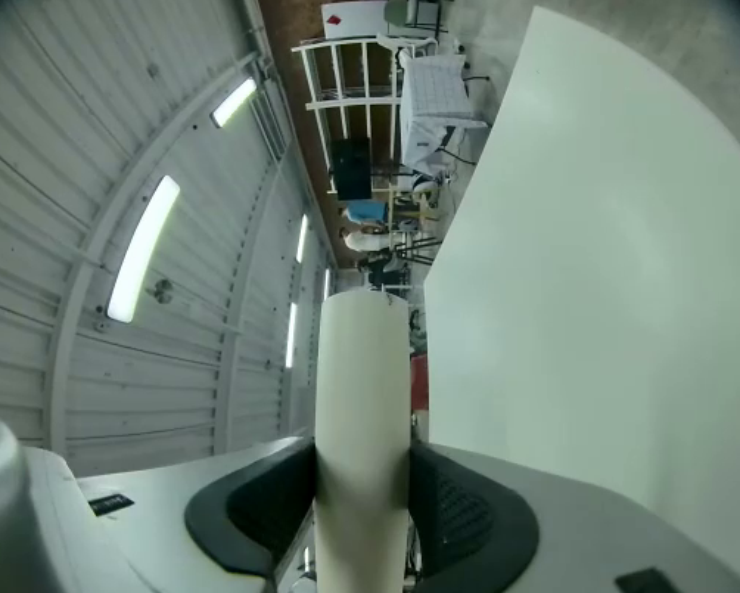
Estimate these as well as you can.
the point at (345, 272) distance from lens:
558.3 centimeters
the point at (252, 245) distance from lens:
300.2 centimeters
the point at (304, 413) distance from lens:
446.1 centimeters
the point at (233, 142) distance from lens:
257.4 centimeters
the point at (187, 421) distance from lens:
168.1 centimeters
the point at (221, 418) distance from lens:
209.2 centimeters
